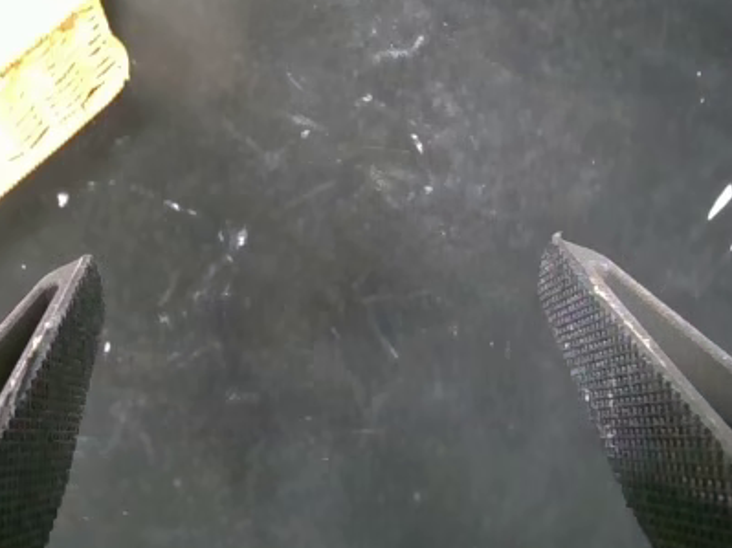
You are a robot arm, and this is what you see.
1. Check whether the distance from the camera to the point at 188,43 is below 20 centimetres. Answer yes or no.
No
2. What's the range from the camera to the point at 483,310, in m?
Around 0.279 metres.
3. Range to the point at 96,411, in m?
Looks like 0.239 metres.
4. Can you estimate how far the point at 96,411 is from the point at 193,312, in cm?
approx 6.0 centimetres
